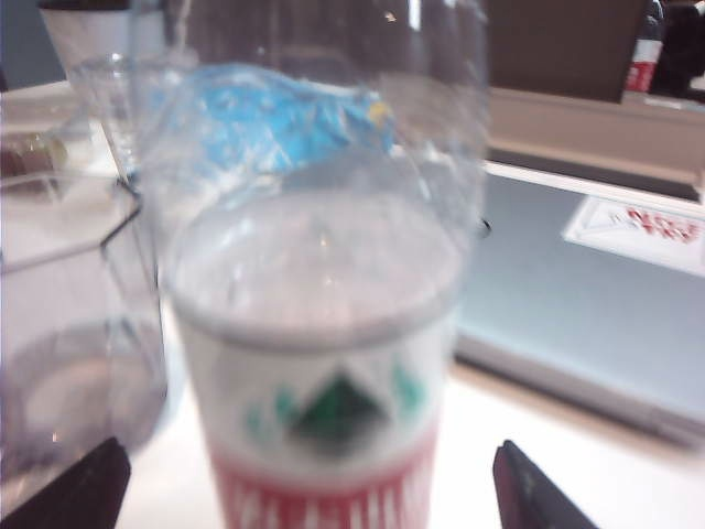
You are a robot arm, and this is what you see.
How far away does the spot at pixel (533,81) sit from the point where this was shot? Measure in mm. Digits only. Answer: 580
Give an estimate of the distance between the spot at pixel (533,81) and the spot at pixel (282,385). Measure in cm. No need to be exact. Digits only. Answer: 59
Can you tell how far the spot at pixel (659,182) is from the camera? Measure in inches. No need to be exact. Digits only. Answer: 19
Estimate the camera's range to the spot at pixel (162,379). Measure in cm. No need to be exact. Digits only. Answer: 22
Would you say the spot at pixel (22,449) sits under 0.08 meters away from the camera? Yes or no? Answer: no
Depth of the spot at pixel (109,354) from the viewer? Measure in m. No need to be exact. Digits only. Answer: 0.20
